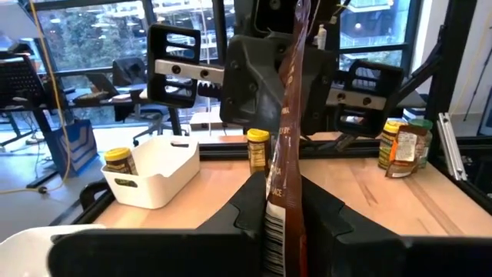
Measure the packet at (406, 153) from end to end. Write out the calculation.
Real span ≈ 11.0 cm
Edge pixels: (399, 177), (414, 126)
Span in the image = √((414 − 399)² + (177 − 126)²) = 53 px
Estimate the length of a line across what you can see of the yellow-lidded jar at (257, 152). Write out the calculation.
Real span ≈ 4.6 cm
Edge pixels: (248, 152), (269, 152)
Span in the image = 269 − 248 = 21 px
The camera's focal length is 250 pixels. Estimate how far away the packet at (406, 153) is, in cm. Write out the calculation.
Distance = focal length × real span / span in the image = 250 × 11.0 / 53 = 51.9 cm
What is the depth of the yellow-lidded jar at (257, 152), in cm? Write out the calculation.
Distance = focal length × real span / span in the image = 250 × 4.6 / 21 = 54.8 cm
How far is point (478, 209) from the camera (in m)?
0.425
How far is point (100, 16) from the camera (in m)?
3.114
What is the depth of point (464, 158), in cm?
59.4
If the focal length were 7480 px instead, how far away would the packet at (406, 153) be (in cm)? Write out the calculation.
Distance = focal length × real span / span in the image = 7480 × 11.0 / 53 = 1552.5 cm
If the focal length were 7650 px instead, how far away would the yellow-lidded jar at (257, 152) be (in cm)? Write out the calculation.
Distance = focal length × real span / span in the image = 7650 × 4.6 / 21 = 1675.7 cm
